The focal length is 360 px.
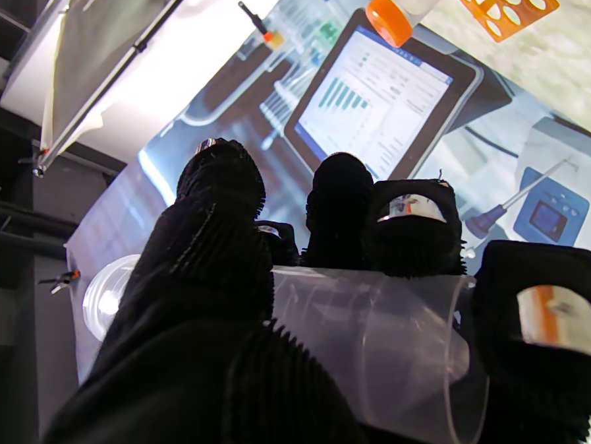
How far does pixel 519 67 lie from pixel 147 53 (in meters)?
1.299

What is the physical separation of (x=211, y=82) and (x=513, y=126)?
817mm

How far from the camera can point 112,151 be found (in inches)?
136.58

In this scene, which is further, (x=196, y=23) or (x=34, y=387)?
(x=34, y=387)

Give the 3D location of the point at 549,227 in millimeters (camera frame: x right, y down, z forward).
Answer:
(386, 8, 515)

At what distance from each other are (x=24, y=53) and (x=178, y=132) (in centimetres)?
293.2

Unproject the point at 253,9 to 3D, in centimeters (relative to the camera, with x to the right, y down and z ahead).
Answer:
(-12.4, -63.7, 108.5)

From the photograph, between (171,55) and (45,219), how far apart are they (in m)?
1.917

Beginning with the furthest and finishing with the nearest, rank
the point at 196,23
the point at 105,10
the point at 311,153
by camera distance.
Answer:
the point at 105,10 > the point at 196,23 > the point at 311,153

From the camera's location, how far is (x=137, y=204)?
110.7 centimetres

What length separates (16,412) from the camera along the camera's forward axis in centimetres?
194.9

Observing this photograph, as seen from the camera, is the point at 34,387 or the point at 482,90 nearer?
the point at 482,90

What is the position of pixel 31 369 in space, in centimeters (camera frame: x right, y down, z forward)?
(-137.0, 76.5, 198.4)

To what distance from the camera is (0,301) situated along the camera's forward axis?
220.9cm

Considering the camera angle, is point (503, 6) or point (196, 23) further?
point (196, 23)

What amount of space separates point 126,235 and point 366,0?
0.914 metres

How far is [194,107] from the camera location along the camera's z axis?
1.094 meters

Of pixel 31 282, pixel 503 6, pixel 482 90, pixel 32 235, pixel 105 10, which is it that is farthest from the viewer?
pixel 32 235

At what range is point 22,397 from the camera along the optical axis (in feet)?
6.405

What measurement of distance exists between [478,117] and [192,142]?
76.2 centimetres

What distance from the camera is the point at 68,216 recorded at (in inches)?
114.59

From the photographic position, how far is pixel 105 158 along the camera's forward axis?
3570mm

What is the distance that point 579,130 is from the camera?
528 mm
